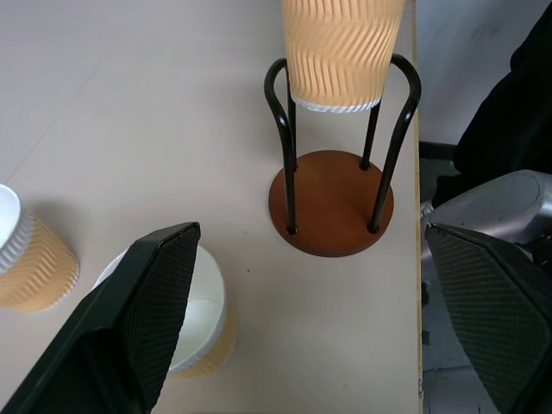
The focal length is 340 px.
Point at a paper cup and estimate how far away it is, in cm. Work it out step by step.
Location: (340, 40)
Edges: (286, 56), (391, 56)
Size in the image = 391 - 286 = 105 px
Physical size: about 5.3 cm
Distance = focal length * physical size / size in the image = 340 * 5.3 / 105 = 17.2 cm
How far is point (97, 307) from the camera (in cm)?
6.2
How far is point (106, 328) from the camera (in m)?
0.058
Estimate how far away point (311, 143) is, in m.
0.329
